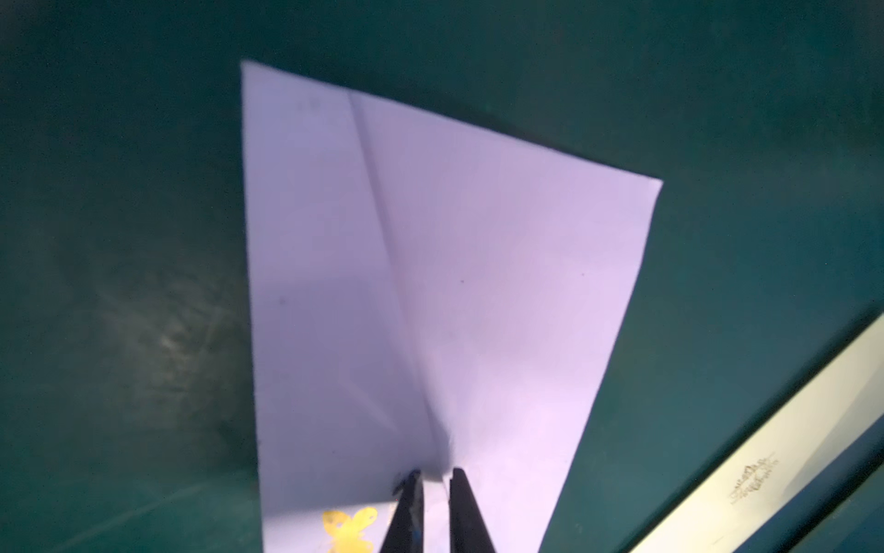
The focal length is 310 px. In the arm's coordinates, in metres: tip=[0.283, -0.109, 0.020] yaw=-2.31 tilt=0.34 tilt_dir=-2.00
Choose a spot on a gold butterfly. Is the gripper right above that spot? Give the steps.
Gold butterfly: pixel (345, 528)
Spot straight below the gripper: (429, 447)
Offset right in the picture ≈ -0.029 m
Offset up in the picture ≈ -0.023 m
Picture right, in the arm's axes = (cos(yaw), sin(yaw)) = (cos(-2.31), sin(-2.31)) = (-0.674, -0.739)
Picture up, in the arm's axes = (-sin(yaw), cos(yaw)) = (0.739, -0.674)
Move = offset right * picture right + offset up * picture up = -0.029 * (-0.674, -0.739) + (-0.023) * (0.739, -0.674) = (0.003, 0.037) m
Target = tip + move = (0.283, -0.109) + (0.003, 0.037) = (0.286, -0.072) m
Length of the move = sqrt(0.003^2 + 0.037^2) = 0.037 m
Lined up (within 0.02 m)? 0.037 >= 0.02, so no
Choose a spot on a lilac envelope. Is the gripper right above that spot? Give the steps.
Lilac envelope: pixel (446, 248)
Spot straight below the gripper: (429, 447)
Offset right in the picture ≈ 0.006 m
Offset up in the picture ≈ 0.063 m
Picture right, in the arm's axes = (cos(yaw), sin(yaw)) = (cos(-2.31), sin(-2.31)) = (-0.674, -0.739)
Picture up, in the arm's axes = (-sin(yaw), cos(yaw)) = (0.739, -0.674)
Move = offset right * picture right + offset up * picture up = 0.006 * (-0.674, -0.739) + 0.063 * (0.739, -0.674) = (0.043, -0.047) m
Target = tip + move = (0.283, -0.109) + (0.043, -0.047) = (0.326, -0.156) m
Length of the move = sqrt(0.043^2 + (-0.047)^2) = 0.064 m
Lined up (within 0.02 m)? 0.064 >= 0.02, so no
